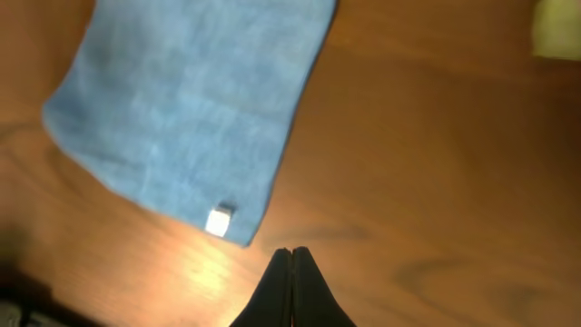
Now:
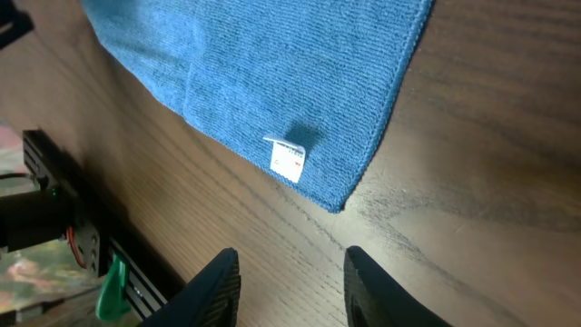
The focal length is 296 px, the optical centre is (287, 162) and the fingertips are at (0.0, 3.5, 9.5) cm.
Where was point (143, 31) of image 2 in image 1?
[106, 144]
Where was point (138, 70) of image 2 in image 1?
[98, 170]
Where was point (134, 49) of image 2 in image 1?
[97, 156]
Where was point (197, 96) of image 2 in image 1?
[153, 189]
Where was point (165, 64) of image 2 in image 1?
[124, 167]
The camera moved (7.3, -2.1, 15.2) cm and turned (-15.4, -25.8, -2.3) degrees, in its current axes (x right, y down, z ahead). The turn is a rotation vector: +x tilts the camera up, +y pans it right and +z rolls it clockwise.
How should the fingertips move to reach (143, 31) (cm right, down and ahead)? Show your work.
In image 1: (106, 144)
Lens distortion: small
With the camera's turn undone = (106, 144) rotated by (15.4, 25.8, 2.3) degrees = (256, 64)
Parallax in x = 256 − 143 = 113 px
Pixels from centre = 256 − 287 = -31 px
Depth = (focal length × move right − pixels from centre × move ahead) ÷ parallax = (296 × 7.3 − (-31) × 15.2) ÷ 113 = (2160.8 − (-471.2)) ÷ 113 = 2632 ÷ 113 = 23.3 cm
Right of the camera ≈ -11.5 cm
Down from the camera ≈ -10.4 cm
From the fingertips = (right, down, depth) − fingertips = (-11.5, -10.4, 23.3) − (0.0, 3.5, 9.5) = (-11.5, -13.9, 13.8) cm
If I closed now, would that point be between the fingertips? no
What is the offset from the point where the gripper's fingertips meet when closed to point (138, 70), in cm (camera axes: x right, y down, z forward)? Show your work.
In image 1: (98, 170)
Lens distortion: small
With the camera's turn undone = (98, 170) rotated by (15.4, 25.8, 2.3) degrees = (251, 89)
Parallax in x = 251 − 138 = 113 px
Pixels from centre = 251 − 287 = -36 px
Depth = (focal length × move right − pixels from centre × move ahead) ÷ parallax = (296 × 7.3 − (-36) × 15.2) ÷ 113 = (2160.8 − (-547.2)) ÷ 113 = 2708 ÷ 113 = 24.0 cm
Right of the camera = (x − centre x) × depth ÷ focal length = (138 − 287) × 24.0 ÷ 296 = -12.1 cm
Down from the camera = (y − centre y) × depth ÷ focal length = (70 − 162) × 24.0 ÷ 296 = -7.5 cm
From the fingertips = (right, down, depth) − fingertips = (-12.1, -7.5, 24.0) − (0.0, 3.5, 9.5) = (-12.1, -11.0, 14.5) cm
If I closed now, would that point be between the fingertips? no
